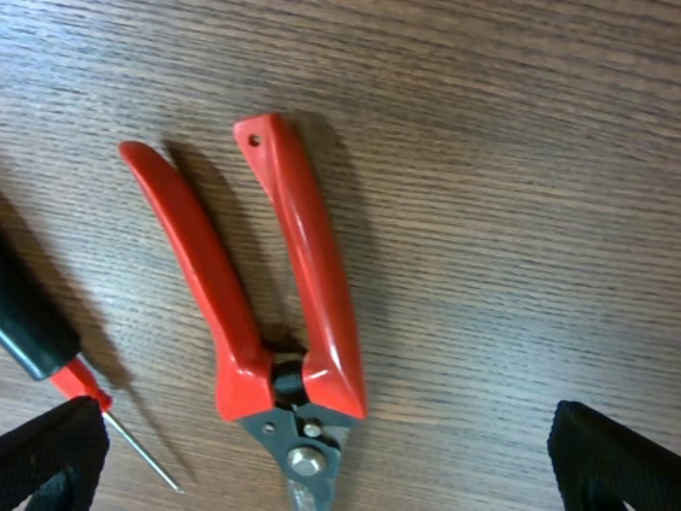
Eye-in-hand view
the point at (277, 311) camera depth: 15.1 centimeters.
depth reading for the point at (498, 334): 14.8 centimeters.
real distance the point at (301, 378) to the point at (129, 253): 6.8 centimeters.
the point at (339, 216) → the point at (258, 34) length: 5.3 centimeters.
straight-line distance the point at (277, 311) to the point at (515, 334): 7.7 centimeters.
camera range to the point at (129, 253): 14.7 centimeters.
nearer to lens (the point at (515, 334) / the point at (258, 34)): The point at (258, 34).
